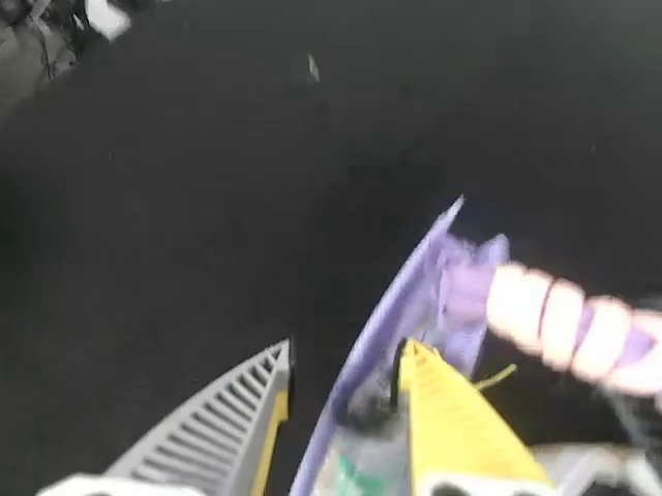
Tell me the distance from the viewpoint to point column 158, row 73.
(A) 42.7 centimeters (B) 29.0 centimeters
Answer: A
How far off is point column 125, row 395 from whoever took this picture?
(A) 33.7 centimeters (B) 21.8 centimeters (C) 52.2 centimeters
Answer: A
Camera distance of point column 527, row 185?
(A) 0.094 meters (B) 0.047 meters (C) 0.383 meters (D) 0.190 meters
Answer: C
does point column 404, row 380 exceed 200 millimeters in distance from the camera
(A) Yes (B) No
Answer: B
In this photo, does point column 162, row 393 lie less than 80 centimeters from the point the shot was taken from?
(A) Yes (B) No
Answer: A
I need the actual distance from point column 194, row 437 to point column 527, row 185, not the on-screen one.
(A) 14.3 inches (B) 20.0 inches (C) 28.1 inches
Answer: A
